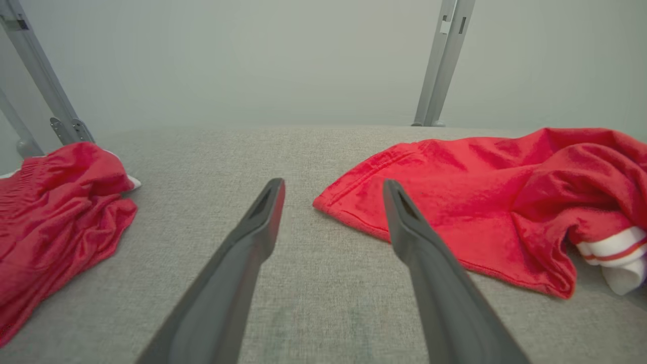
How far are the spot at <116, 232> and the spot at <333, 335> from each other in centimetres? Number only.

18.9

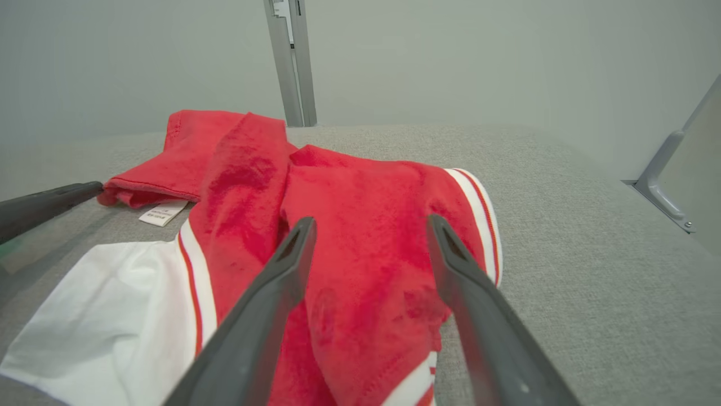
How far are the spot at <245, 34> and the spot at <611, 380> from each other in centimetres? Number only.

71.4

